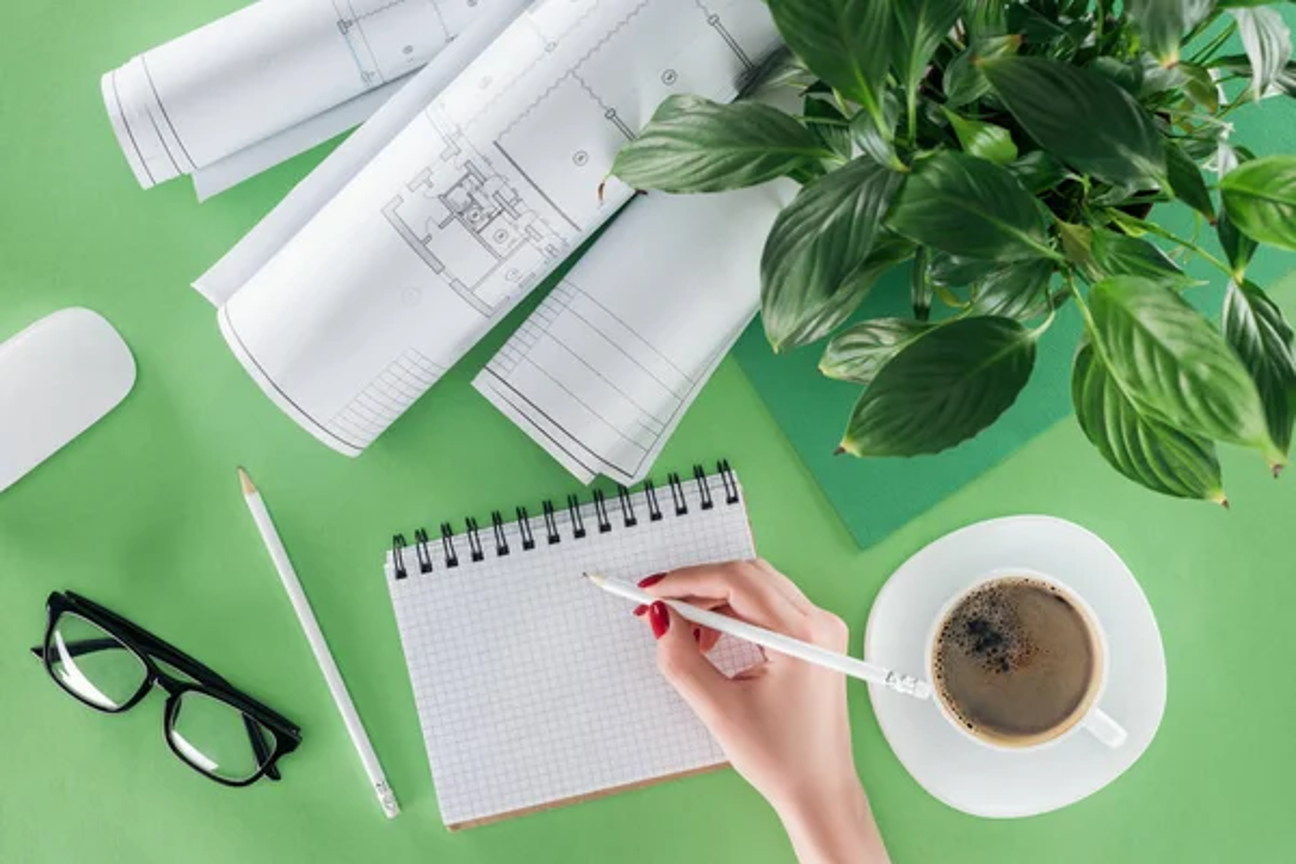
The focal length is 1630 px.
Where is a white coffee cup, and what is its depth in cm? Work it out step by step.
Position in the image: (1094, 709)
Edges: (949, 599), (1124, 739)
Span in pixels = sqrt((1124 - 949)^2 + (739 - 599)^2) = 224 px
True span: about 10.6 cm
Depth = focal length * true span / span in pixels = 1630 * 10.6 / 224 = 77.1 cm
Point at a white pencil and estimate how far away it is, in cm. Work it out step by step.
Position in the image: (320, 646)
Edges: (238, 469), (394, 815)
Span in pixels = sqrt((394 - 238)^2 + (815 - 469)^2) = 380 px
True span: about 18.8 cm
Depth = focal length * true span / span in pixels = 1630 * 18.8 / 380 = 80.6 cm
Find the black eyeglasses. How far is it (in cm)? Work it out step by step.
Position in the image: (186, 683)
Edges: (48, 623), (277, 761)
Span in pixels = sqrt((277 - 48)^2 + (761 - 623)^2) = 267 px
True span: about 13.4 cm
Depth = focal length * true span / span in pixels = 1630 * 13.4 / 267 = 81.8 cm
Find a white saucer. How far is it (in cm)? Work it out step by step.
Position in the image: (1044, 765)
Edges: (1003, 817), (1029, 517)
Span in pixels = sqrt((1029 - 1003)^2 + (817 - 517)^2) = 301 px
True span: about 14.6 cm
Depth = focal length * true span / span in pixels = 1630 * 14.6 / 301 = 79.1 cm
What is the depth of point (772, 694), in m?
0.774
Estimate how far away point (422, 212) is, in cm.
72.3
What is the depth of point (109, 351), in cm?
80.0
